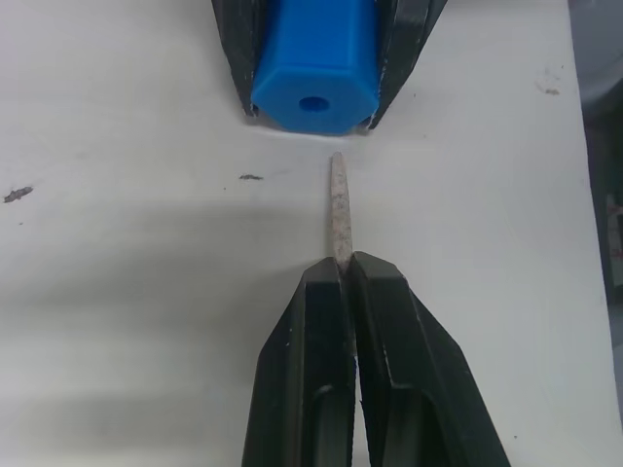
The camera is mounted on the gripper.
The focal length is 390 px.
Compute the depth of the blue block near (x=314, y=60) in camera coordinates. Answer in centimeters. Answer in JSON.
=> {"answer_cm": 8.2}
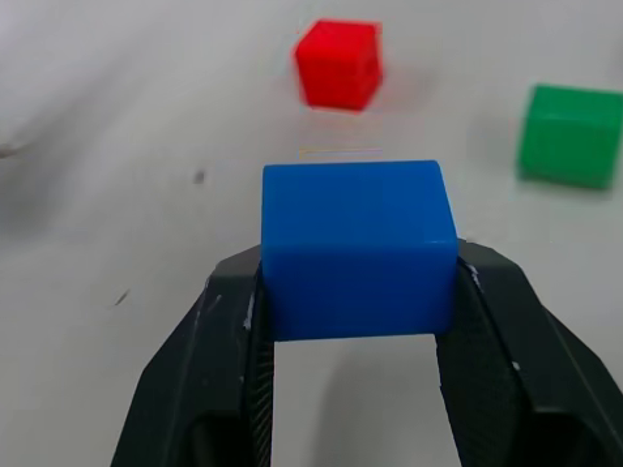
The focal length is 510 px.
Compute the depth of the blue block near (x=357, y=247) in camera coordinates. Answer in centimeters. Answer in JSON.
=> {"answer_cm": 7.6}
